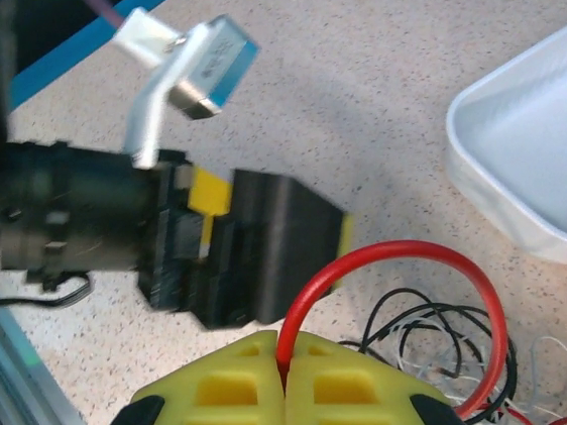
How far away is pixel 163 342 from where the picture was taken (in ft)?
1.056

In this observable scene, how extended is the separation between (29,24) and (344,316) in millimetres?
531

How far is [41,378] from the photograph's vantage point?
1.051ft

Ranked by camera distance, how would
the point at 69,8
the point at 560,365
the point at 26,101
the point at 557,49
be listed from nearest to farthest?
the point at 560,365 < the point at 557,49 < the point at 26,101 < the point at 69,8

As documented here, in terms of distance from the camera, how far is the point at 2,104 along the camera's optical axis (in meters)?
0.115

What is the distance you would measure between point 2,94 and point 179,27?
1.472ft

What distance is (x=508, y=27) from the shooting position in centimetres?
43.6

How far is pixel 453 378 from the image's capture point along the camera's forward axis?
11.23 inches

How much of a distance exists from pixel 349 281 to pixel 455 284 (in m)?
0.084

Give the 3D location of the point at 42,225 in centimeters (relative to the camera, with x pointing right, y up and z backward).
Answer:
(-9.2, -0.5, -14.9)

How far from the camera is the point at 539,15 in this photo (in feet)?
1.440

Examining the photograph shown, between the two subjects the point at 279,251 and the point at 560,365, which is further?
the point at 560,365

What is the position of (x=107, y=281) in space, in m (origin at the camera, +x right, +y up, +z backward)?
(-0.159, -0.062, -0.354)

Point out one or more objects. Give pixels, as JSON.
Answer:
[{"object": "red wire", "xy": [401, 252]}]

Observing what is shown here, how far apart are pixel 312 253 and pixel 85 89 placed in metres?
0.439

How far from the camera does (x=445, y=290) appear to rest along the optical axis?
0.315m

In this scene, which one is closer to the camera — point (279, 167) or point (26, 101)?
point (279, 167)

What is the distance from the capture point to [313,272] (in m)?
0.160
